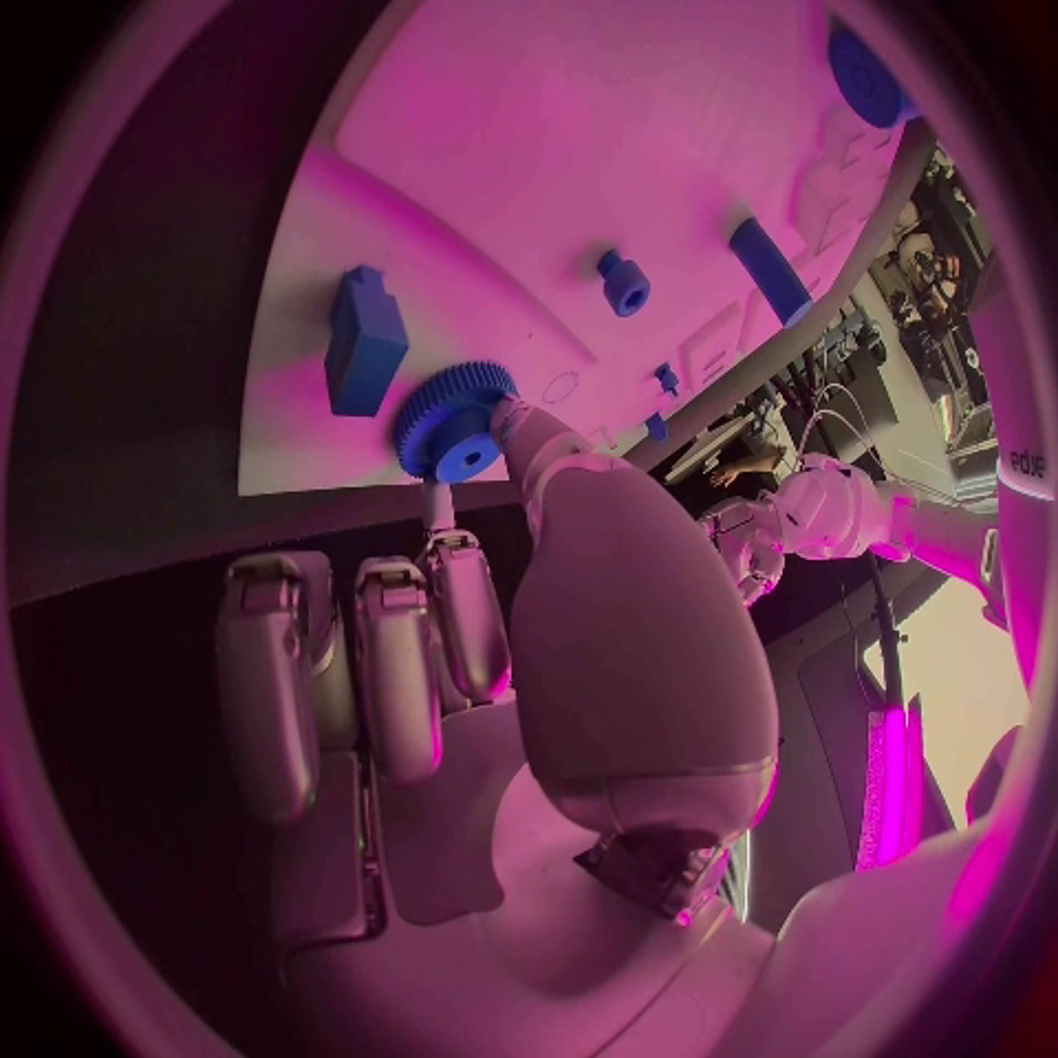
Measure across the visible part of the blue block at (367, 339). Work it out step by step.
Physical size ≈ 3.1 cm
Edges: (360, 415), (375, 270)
Apparent size = √((375 - 360)² + (415 - 270)²) = 146 px
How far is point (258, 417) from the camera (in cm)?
7.5
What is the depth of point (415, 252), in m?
0.062
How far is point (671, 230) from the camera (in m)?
0.074
